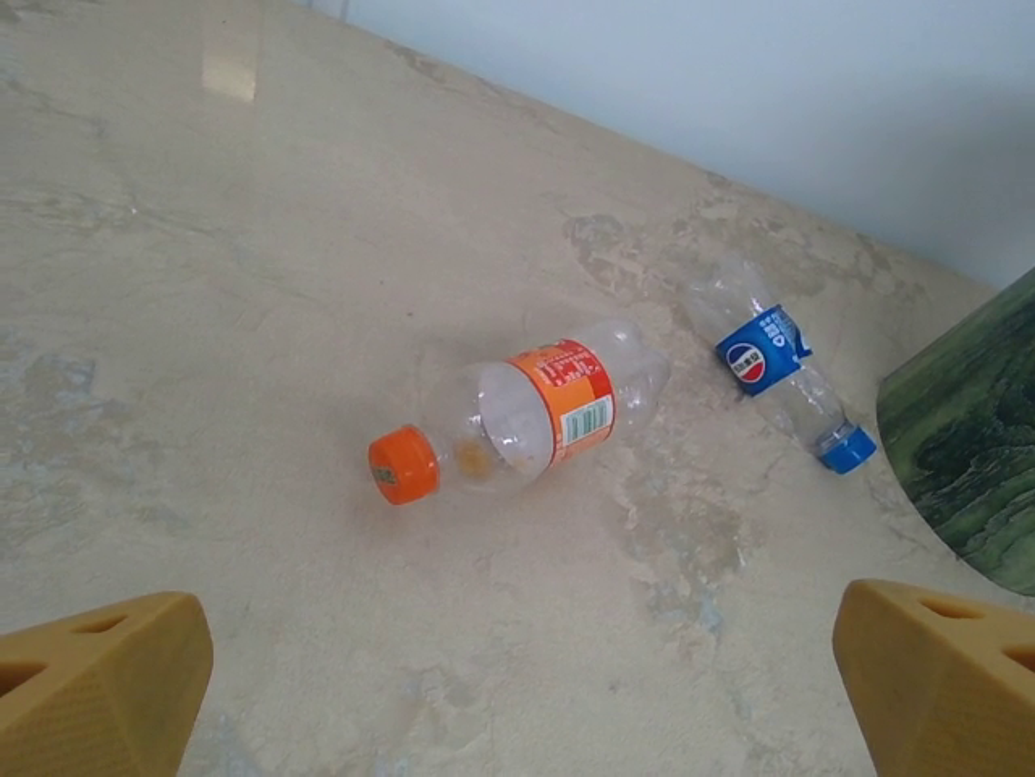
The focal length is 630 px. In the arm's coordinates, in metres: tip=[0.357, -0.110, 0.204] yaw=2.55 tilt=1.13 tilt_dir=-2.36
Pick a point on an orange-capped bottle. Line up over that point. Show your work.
Orange-capped bottle: at (518, 420)
Spot straight below the gripper: (323, 748)
Gap right in the picture ≈ 0.054 m
Gap up in the picture ≈ 0.124 m
Picture right, in the arm's axes = (cos(yaw), sin(yaw)) = (cos(2.55), sin(2.55)) = (-0.830, 0.558)
Picture up, in the arm's axes = (-sin(yaw), cos(yaw)) = (-0.558, -0.830)
Move = gap right × picture right + gap up × picture up = 0.054 × (-0.830, 0.558) + 0.124 × (-0.558, -0.830) = (-0.114, -0.073) m
New position = tip + move = (0.357, -0.110) + (-0.114, -0.073) = (0.243, -0.183) m
Distance to move = √((-0.114)² + (-0.073)²) = 0.135 m
Lined up before the move (within 0.02 m)? 0.135 ≥ 0.02, so no
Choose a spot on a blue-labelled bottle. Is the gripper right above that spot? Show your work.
Blue-labelled bottle: at (777, 365)
Spot straight below the gripper: (323, 748)
Gap right in the picture ≈ 0.231 m
Gap up in the picture ≈ 0.213 m
Picture right, in the arm's axes = (cos(yaw), sin(yaw)) = (cos(2.55), sin(2.55)) = (-0.830, 0.558)
Picture up, in the arm's axes = (-sin(yaw), cos(yaw)) = (-0.558, -0.830)
Move = gap right × picture right + gap up × picture up = 0.231 × (-0.830, 0.558) + 0.213 × (-0.558, -0.830) = (-0.311, -0.048) m
New position = tip + move = (0.357, -0.110) + (-0.311, -0.048) = (0.046, -0.158) m
Distance to move = √((-0.311)² + (-0.048)²) = 0.315 m
Lined up (within 0.02 m)? 0.315 ≥ 0.02, so no
